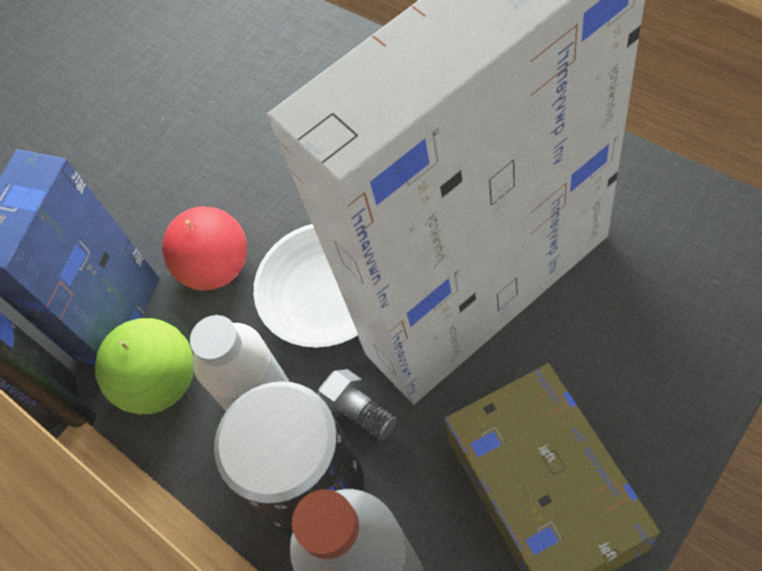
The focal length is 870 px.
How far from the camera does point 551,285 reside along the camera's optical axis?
0.65 m

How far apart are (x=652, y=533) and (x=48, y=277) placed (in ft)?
1.34

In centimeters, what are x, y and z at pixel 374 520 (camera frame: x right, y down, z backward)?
(-0.3, 11.9, -44.2)

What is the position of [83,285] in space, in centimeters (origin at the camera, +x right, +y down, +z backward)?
(-20.8, 0.0, -60.9)

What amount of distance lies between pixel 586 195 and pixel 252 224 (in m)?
0.28

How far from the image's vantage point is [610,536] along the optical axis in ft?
1.67

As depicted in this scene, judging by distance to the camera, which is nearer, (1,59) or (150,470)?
(150,470)

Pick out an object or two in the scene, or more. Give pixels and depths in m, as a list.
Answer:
- box (67, 257): 0.586 m

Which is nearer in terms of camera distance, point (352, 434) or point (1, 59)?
point (352, 434)

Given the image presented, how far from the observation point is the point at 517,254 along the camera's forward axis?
56.9 centimetres

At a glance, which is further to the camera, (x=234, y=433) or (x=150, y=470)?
(x=150, y=470)

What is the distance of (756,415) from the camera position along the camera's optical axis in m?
1.19

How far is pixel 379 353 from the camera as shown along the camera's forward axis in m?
0.60

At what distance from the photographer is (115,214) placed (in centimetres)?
74.6

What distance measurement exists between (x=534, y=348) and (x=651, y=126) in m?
0.93

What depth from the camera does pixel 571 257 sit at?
0.64 m

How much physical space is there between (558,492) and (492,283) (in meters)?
0.14

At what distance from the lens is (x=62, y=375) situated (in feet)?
2.14
